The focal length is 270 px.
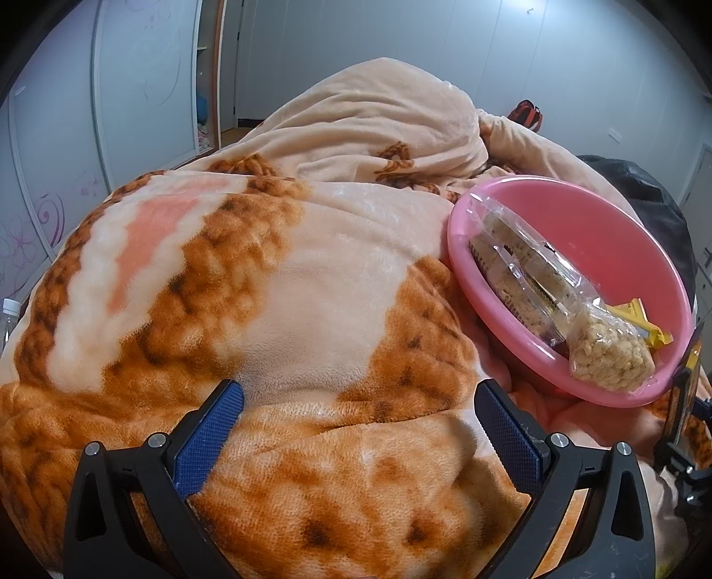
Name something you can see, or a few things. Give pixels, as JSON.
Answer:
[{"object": "yellow packet", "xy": [641, 321]}, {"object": "pink basin", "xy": [623, 232]}, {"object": "water bottle", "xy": [9, 316]}]

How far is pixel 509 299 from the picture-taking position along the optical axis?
0.186 m

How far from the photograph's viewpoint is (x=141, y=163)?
118.3cm

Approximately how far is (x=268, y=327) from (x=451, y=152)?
43.3 cm

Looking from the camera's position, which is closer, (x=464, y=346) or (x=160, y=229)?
(x=160, y=229)

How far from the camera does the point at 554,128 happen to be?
64.15 inches

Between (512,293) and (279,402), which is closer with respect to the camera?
(279,402)

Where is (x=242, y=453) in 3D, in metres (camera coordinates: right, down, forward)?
(-0.042, 0.056, 0.082)

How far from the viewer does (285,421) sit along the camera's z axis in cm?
9.6

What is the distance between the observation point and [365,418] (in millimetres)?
112

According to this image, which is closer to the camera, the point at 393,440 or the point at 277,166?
the point at 393,440

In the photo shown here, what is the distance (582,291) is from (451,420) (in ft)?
0.455

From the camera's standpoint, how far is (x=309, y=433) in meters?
0.096

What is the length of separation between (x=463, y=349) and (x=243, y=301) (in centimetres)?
14.1

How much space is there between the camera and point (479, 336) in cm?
20.5

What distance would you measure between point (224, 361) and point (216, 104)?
2340mm

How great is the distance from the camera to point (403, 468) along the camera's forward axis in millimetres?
85

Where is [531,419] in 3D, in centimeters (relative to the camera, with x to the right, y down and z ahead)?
(5.9, 4.1, 7.3)
